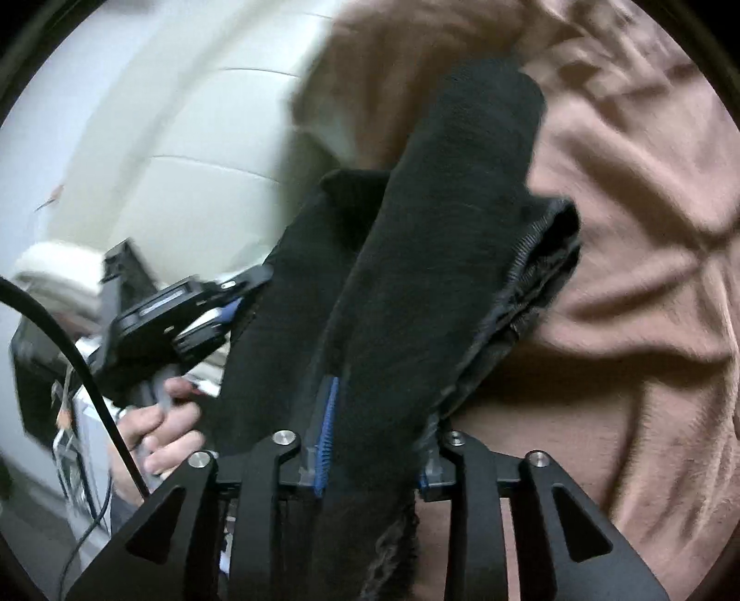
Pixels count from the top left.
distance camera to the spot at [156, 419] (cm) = 14.2
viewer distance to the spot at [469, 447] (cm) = 8.1
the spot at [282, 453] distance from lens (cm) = 8.0
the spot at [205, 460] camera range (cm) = 7.2
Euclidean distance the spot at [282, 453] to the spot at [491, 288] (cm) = 8.7
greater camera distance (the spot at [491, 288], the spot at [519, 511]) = spot at [491, 288]
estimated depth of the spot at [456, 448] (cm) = 8.1
